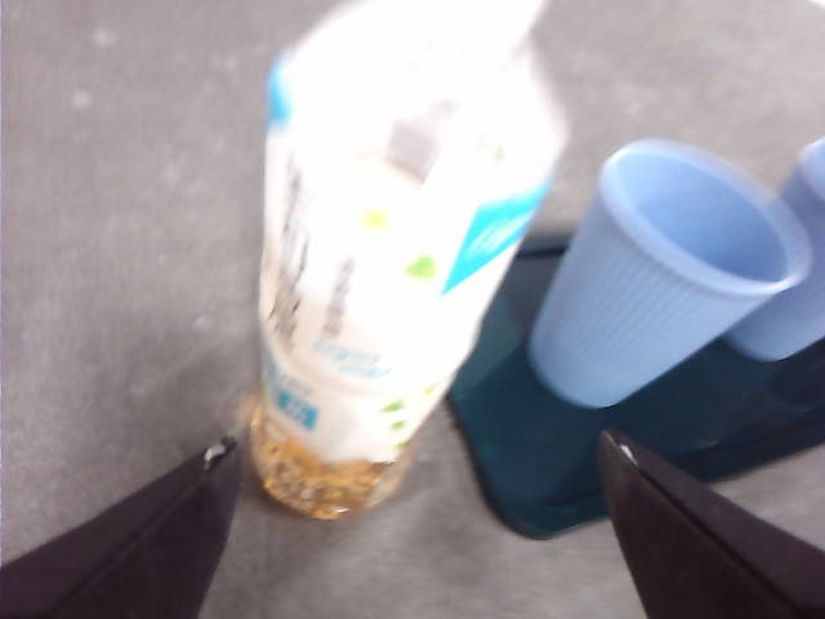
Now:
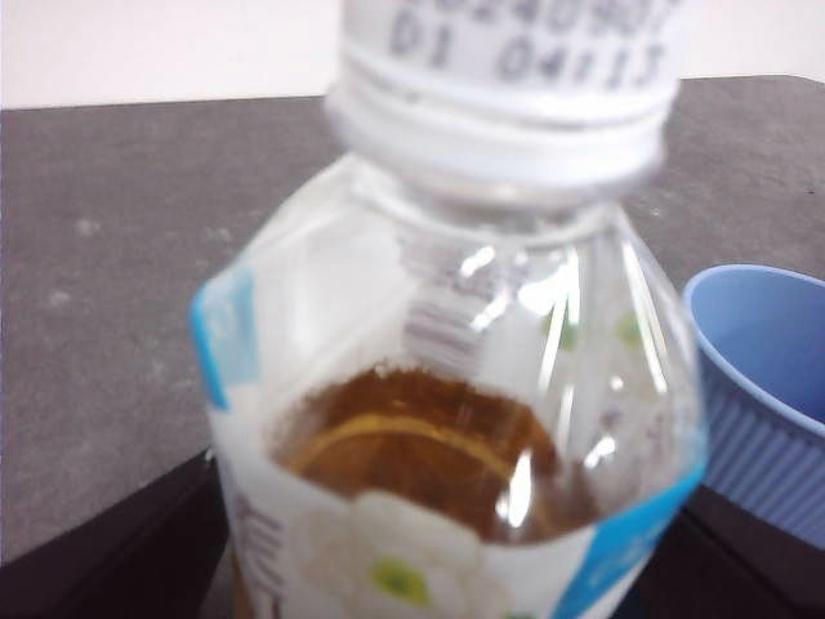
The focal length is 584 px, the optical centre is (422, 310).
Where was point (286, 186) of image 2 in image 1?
[292, 27]
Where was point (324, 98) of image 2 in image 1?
out of view
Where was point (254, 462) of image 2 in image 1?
moved
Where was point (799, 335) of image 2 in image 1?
[695, 210]
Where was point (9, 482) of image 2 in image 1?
[50, 243]
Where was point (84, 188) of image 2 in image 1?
[100, 0]
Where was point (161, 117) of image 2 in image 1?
out of view
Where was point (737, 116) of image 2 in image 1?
[736, 29]
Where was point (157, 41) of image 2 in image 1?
out of view
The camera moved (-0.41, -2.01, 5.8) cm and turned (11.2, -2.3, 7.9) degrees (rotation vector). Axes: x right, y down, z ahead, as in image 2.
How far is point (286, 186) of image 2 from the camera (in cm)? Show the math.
Match in image 1: (292, 27)
Lens distortion: small
Without the rotation = (292, 27) rotated by (-11.2, 2.3, -7.9) degrees = (297, 176)
Shift in x = 297 − 286 = 11 px
Pixels from centre = 297 − 422 = -125 px
Depth = (focal length × move right − pixels from centre × move ahead) / shift = (584 × (-0.41) − (-125) × 5.8) / 11 = (-239.44 − (-725)) / 11 = 485.56 / 11 = 44.1 cm
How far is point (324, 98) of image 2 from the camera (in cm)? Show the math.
Match in image 1: out of view, so can't triangulate
Estimated depth ≈ 55.8 cm
